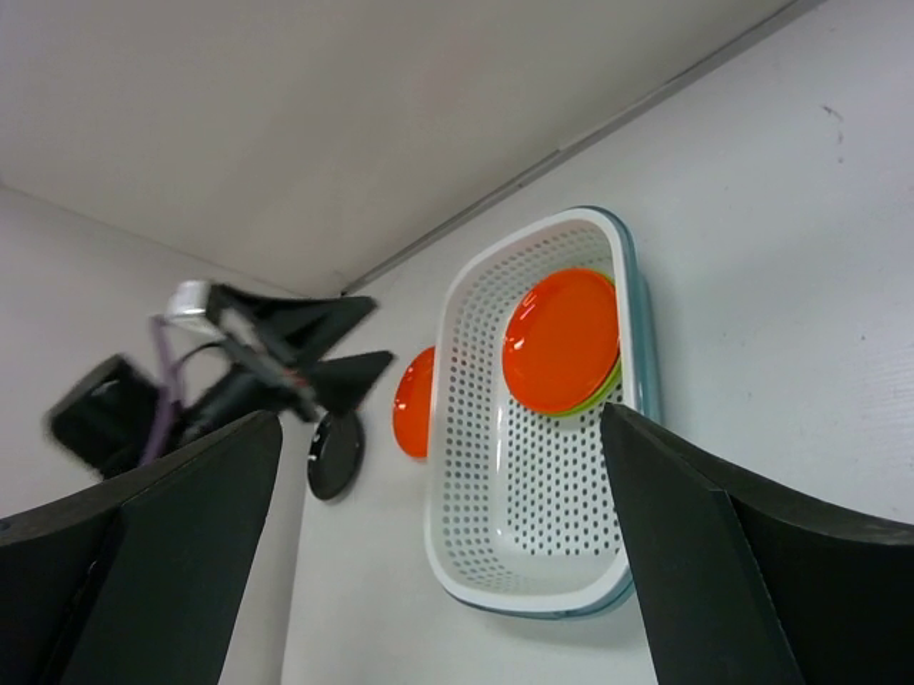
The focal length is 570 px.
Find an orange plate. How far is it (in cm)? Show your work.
Pixel: (560, 350)
Edge pixels: (561, 271), (561, 411)
Size in pixels = 411 - 271 = 140 px
Actual size: about 14.4 cm
Depth = focal length * actual size / size in pixels = 570 * 14.4 / 140 = 58.6 cm
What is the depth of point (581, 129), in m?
0.687
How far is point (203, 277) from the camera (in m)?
0.994
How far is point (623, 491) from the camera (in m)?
0.132
